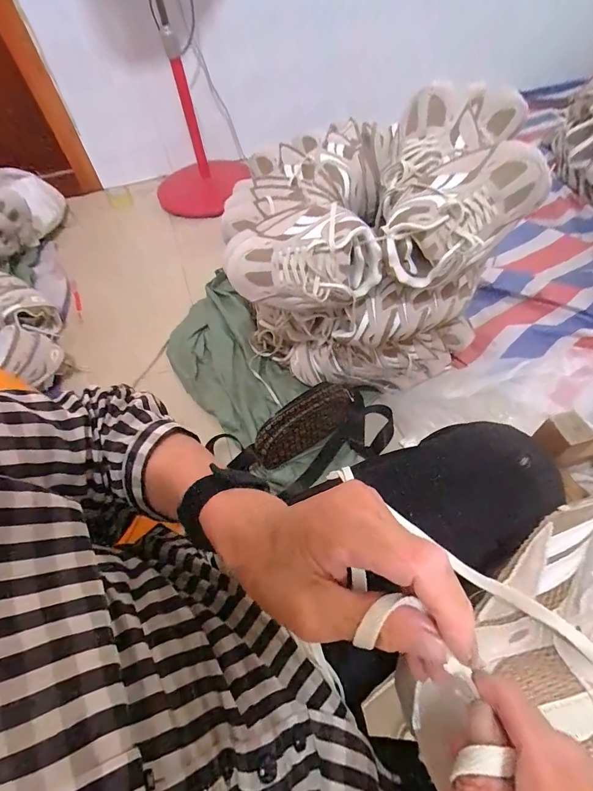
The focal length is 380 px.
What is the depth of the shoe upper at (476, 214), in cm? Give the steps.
Opposite edges: (533, 145), (398, 281)
Actual size ≈ 30.3 cm
Apparent size = √((533 - 398)² + (281 - 145)²) = 192 px
Depth = focal length × actual size / apparent size = 380 × 30.3 / 192 = 60.0 cm
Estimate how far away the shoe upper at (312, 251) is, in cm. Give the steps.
Opposite edges: (232, 285), (378, 244)
Actual size ≈ 26.8 cm
Apparent size = √((378 - 232)² + (285 - 244)²) = 152 px
Depth = focal length × actual size / apparent size = 380 × 26.8 / 152 = 67.0 cm
